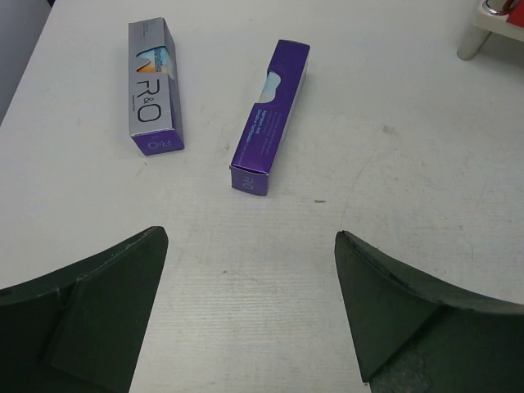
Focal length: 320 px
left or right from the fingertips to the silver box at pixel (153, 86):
Left.
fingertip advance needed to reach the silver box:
25.0 centimeters.
